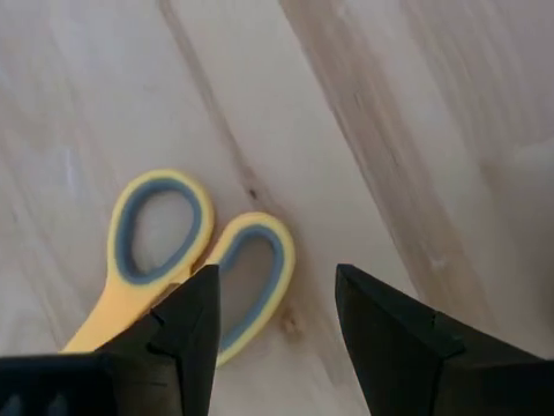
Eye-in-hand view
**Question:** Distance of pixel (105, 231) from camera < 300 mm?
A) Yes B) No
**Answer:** A

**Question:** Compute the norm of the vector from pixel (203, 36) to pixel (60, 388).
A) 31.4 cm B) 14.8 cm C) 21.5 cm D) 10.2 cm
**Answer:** B

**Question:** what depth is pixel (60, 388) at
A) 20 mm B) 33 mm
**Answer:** B

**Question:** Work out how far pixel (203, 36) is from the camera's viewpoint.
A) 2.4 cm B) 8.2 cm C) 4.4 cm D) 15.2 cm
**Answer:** D

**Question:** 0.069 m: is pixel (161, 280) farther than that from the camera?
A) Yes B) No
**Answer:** A

